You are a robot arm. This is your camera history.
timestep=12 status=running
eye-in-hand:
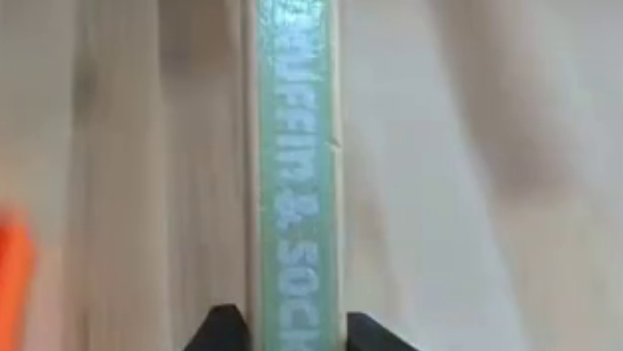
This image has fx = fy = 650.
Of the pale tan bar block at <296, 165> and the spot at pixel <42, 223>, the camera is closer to the pale tan bar block at <296, 165>.
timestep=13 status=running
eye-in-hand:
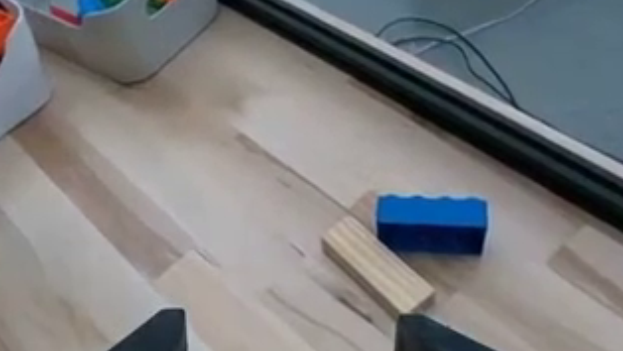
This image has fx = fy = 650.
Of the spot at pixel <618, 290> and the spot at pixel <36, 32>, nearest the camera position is the spot at pixel <618, 290>.
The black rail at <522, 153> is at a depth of 17 inches.
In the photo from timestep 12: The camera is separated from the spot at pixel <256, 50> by 4 inches.
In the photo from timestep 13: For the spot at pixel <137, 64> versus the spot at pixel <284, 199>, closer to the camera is the spot at pixel <284, 199>.
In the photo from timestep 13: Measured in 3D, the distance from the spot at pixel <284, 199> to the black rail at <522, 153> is 6 inches.
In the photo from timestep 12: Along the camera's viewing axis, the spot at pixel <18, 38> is 13 inches out.
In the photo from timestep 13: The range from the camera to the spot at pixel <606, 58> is 67 inches.
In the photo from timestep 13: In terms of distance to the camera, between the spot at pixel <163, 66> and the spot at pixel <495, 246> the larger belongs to the spot at pixel <163, 66>.
